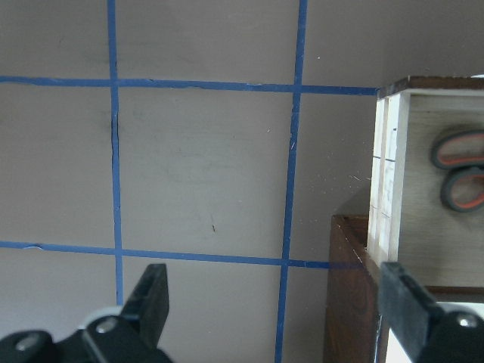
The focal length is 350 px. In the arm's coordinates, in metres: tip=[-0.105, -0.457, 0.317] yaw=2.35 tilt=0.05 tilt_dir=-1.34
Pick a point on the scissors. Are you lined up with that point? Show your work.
Scissors: at (457, 153)
Spot straight below the gripper: (272, 166)
Gap right in the picture ≈ 0.176 m
Gap up in the picture ≈ 0.030 m
Picture right, in the arm's axes = (cos(yaw), sin(yaw)) = (cos(2.35), sin(2.35)) = (-0.703, 0.711)
Picture up, in the arm's axes = (-sin(yaw), cos(yaw)) = (-0.711, -0.703)
Move = gap right * picture right + gap up * picture up = 0.176 * (-0.703, 0.711) + 0.030 * (-0.711, -0.703) = (-0.145, 0.104) m
Goal = tip + move = (-0.105, -0.457) + (-0.145, 0.104) = (-0.250, -0.353) m
Distance to move = sqrt((-0.145)^2 + 0.104^2) = 0.178 m
Lined up (within 0.02 m)? 0.178 >= 0.02, so no
